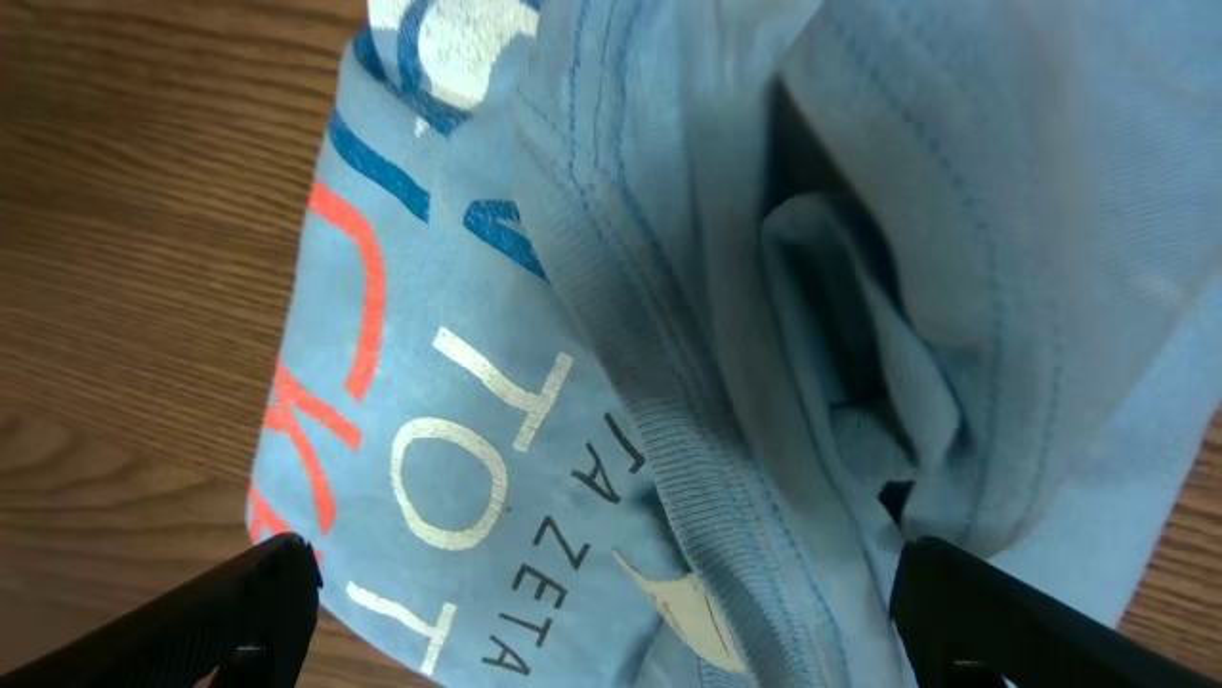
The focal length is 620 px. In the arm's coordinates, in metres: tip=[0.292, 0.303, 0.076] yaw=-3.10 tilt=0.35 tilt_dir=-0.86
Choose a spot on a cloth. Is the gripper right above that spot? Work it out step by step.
Cloth: at (625, 356)
Spot straight below the gripper: (648, 469)
Gap right in the picture ≈ -0.002 m
Gap up in the picture ≈ 0.029 m
Picture right, in the arm's axes = (cos(yaw), sin(yaw)) = (cos(-3.10), sin(-3.10)) = (-0.999, -0.042)
Picture up, in the arm's axes = (-sin(yaw), cos(yaw)) = (0.042, -0.999)
Move = gap right × picture right + gap up × picture up = -0.002 × (-0.999, -0.042) + 0.029 × (0.042, -0.999) = (0.003, -0.029) m
Target = tip + move = (0.292, 0.303) + (0.003, -0.029) = (0.295, 0.274) m
Length of the move = √(0.003² + (-0.029)²) = 0.029 m
Lined up (within 0.02 m)? 0.029 ≥ 0.02, so no
